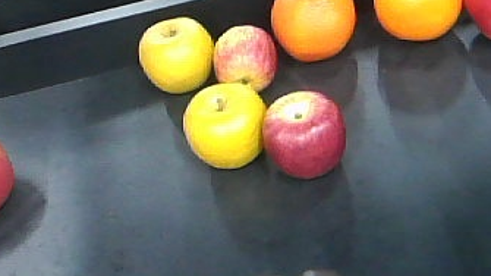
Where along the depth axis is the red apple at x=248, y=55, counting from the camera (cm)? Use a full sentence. The distance between the lens and the red apple at x=248, y=55 is 74.1 cm.
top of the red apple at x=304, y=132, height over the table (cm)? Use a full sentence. Measured up from the table, the highest point of the red apple at x=304, y=132 is at 6.5 cm.
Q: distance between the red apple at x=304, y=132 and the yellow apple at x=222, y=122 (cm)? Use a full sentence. A straight line from the red apple at x=304, y=132 to the yellow apple at x=222, y=122 would be 8.1 cm long.
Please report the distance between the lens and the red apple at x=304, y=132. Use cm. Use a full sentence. The red apple at x=304, y=132 appears at a camera distance of 64.0 cm.
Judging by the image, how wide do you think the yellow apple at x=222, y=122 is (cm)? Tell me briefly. The yellow apple at x=222, y=122 is approximately 7.4 cm in width.
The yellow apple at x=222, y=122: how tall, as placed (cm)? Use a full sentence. In this pose, the height of the yellow apple at x=222, y=122 is 6.3 cm.
